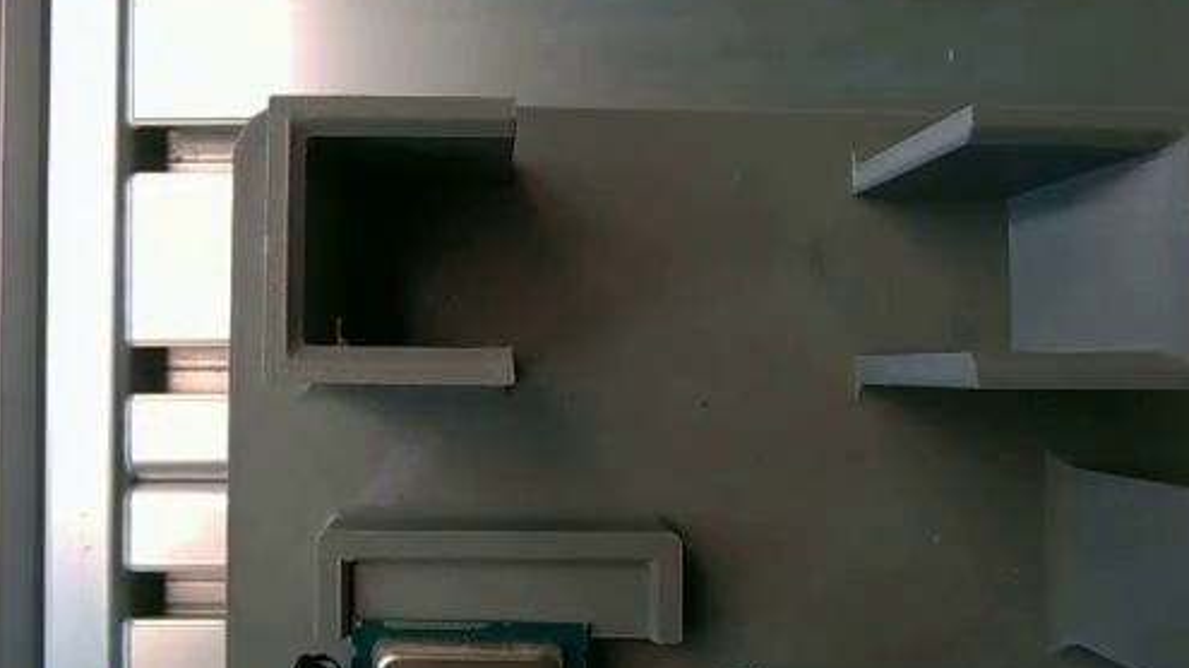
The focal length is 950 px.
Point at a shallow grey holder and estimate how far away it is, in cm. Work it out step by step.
Pixel: (1108, 188)
Edges: (1035, 111), (1035, 388)
Span in the image = 388 - 111 = 277 px
Actual span ~ 3.7 cm
Depth = focal length * actual span / span in the image = 950 * 3.7 / 277 = 12.7 cm
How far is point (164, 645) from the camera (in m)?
0.169
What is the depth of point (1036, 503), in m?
0.164
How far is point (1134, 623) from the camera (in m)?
0.145
